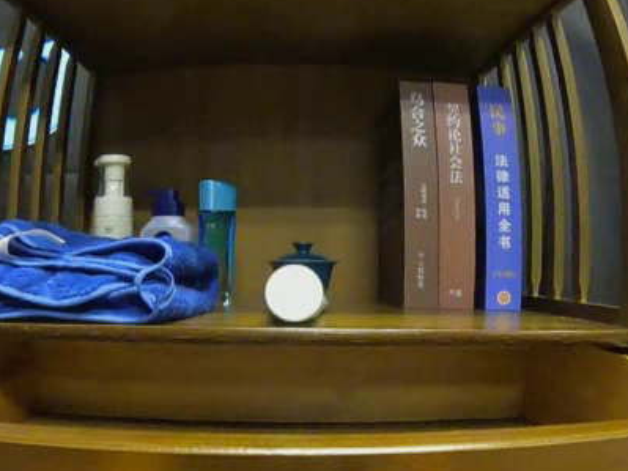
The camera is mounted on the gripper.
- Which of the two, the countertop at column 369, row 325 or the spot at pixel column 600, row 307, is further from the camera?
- It's the spot at pixel column 600, row 307.
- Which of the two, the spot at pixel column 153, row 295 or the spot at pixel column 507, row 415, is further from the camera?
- It's the spot at pixel column 507, row 415.
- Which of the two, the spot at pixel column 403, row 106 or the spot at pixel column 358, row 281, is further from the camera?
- It's the spot at pixel column 358, row 281.
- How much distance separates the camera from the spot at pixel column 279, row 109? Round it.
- That's 0.68 m.
